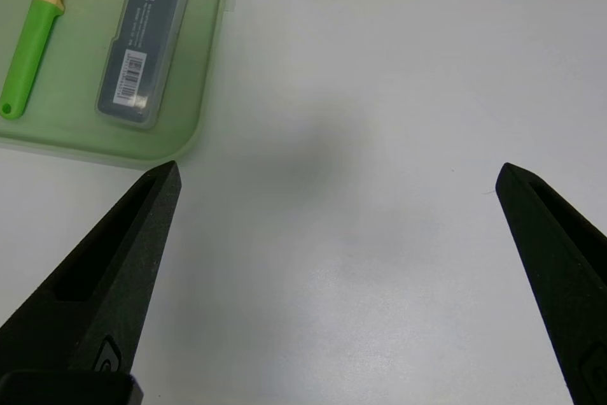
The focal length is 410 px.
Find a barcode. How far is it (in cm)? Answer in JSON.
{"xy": [135, 57], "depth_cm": 25.2}
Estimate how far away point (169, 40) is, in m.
0.256
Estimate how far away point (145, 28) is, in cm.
25.3
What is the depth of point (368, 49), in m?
0.275
